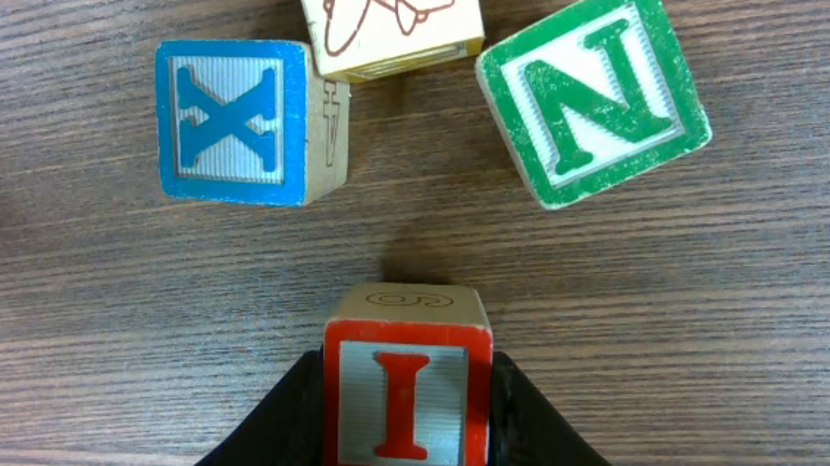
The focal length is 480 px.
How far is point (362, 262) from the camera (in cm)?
12.1
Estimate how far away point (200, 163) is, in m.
0.090
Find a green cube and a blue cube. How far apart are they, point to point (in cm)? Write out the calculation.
Green cube: at (585, 78), depth ~ 7.8 cm
Blue cube: at (253, 113), depth ~ 8.6 cm
Difference across the image ~ 5.7 cm
Depth difference = 8.6 - 7.8 = 0.8 cm
Distance = sqrt(difference across the image**2 + depth difference**2) = sqrt(5.7**2 + 0.8**2) = 5.8 cm
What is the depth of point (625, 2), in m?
0.074
